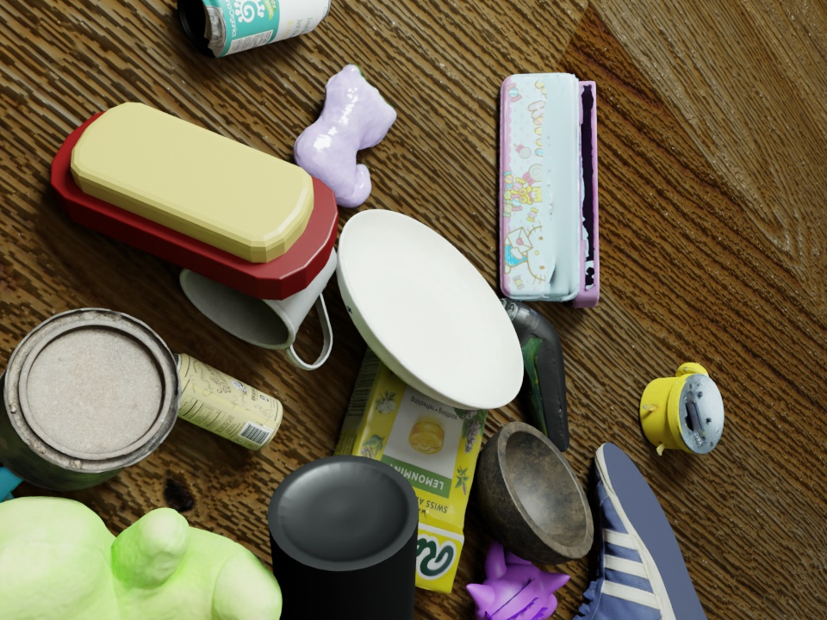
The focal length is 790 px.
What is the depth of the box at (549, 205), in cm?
75.2
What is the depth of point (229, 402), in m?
0.50
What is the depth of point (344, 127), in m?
0.59
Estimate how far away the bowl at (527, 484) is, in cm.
66.3
